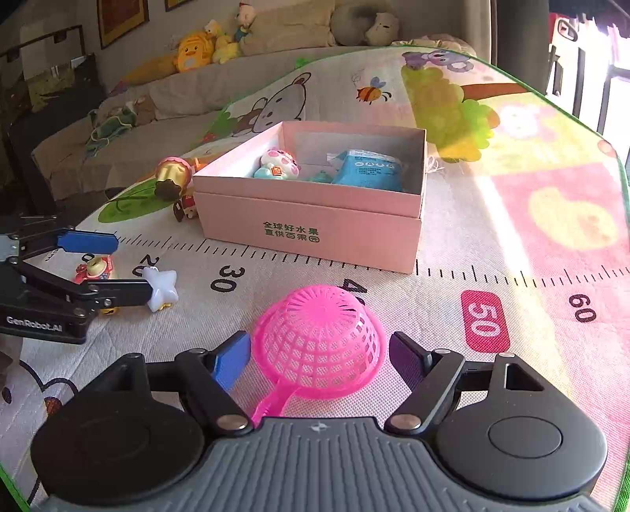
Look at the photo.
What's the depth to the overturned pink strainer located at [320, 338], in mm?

155 millimetres.

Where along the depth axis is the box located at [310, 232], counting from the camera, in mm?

231 millimetres.

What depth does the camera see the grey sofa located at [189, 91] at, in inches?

52.5 inches.

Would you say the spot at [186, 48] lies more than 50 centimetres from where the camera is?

Yes.

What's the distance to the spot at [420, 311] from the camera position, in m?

0.199 metres.

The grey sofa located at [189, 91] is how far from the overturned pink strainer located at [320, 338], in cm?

173.3 centimetres.

